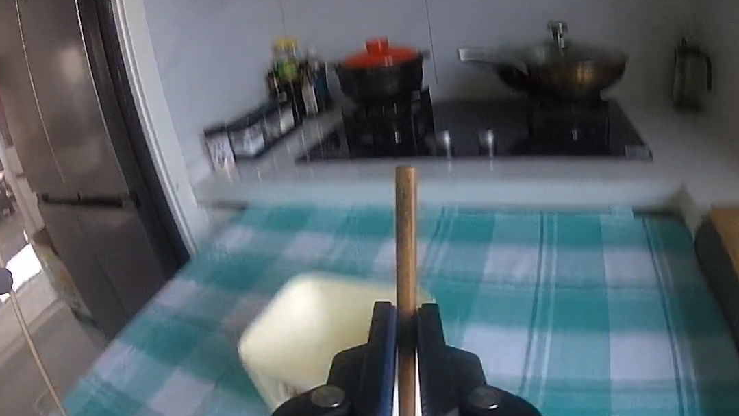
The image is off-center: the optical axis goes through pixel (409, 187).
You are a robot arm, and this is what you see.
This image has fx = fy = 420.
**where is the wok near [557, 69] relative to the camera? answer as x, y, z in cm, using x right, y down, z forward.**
(30.5, -26.1, 76.9)

